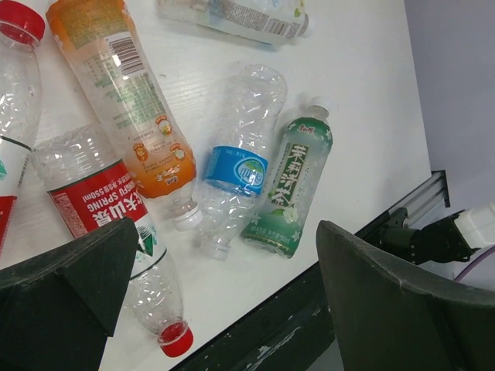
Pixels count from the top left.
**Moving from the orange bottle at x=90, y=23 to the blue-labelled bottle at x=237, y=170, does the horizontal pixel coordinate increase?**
yes

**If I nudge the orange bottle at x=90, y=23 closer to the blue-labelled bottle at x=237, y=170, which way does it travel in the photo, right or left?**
right

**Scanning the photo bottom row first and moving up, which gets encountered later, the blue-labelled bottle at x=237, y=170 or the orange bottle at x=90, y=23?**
the orange bottle

